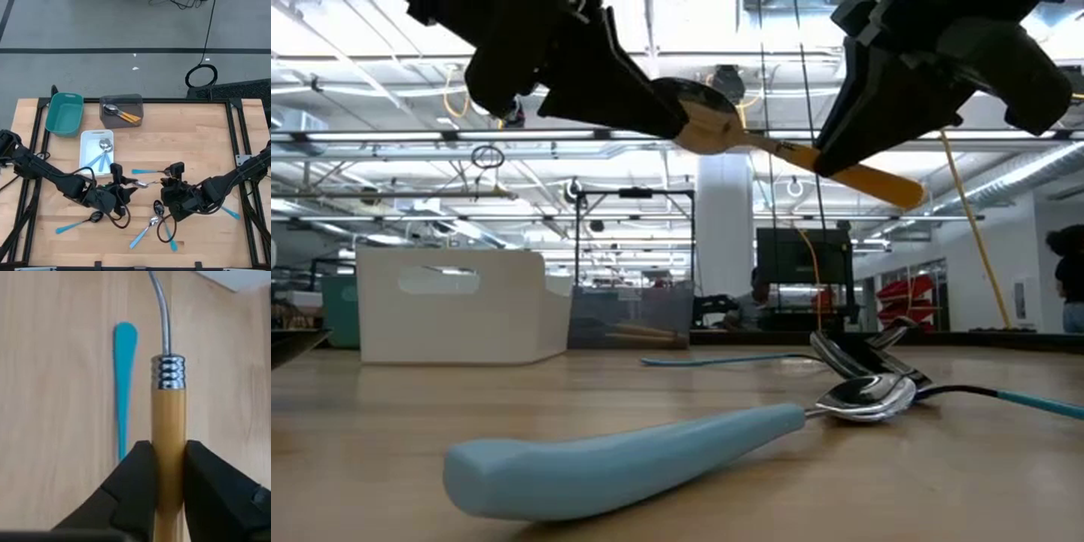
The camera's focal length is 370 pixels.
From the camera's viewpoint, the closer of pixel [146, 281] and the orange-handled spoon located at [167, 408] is the orange-handled spoon located at [167, 408].
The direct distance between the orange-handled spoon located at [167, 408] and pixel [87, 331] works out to 17.2 cm.
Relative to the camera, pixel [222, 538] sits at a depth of 6.9 cm.
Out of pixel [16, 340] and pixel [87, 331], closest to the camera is pixel [16, 340].
